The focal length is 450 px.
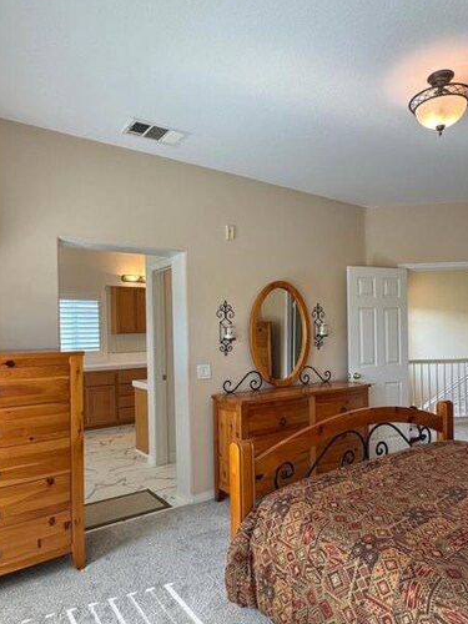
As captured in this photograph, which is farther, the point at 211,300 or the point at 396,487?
the point at 211,300

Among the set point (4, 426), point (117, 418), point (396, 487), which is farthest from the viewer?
point (117, 418)

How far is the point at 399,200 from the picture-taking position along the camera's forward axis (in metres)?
4.97

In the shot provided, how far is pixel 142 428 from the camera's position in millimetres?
5358

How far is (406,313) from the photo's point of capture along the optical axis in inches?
205

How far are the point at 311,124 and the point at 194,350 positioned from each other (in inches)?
78.1

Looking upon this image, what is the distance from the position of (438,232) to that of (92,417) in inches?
208

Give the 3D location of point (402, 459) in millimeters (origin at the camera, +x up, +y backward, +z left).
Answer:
(-876, -2536, -996)

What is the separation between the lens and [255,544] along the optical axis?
208 cm

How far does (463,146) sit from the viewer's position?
3.52 meters

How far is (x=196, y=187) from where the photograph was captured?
399 centimetres

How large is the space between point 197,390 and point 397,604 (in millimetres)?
2645

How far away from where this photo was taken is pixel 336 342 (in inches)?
191

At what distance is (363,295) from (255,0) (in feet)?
11.0

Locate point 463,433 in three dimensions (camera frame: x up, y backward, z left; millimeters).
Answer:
(-1763, -6172, -3309)

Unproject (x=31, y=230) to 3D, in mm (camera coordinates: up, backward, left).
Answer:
(553, -3231, 1393)

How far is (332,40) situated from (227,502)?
11.1 feet

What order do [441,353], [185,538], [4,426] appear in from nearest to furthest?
[4,426], [185,538], [441,353]

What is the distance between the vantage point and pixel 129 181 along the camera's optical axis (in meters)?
3.65

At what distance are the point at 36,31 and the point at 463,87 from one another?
2.23 meters

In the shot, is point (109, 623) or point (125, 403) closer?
point (109, 623)

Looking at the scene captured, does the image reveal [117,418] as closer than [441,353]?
Yes

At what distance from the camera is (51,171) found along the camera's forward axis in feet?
10.9
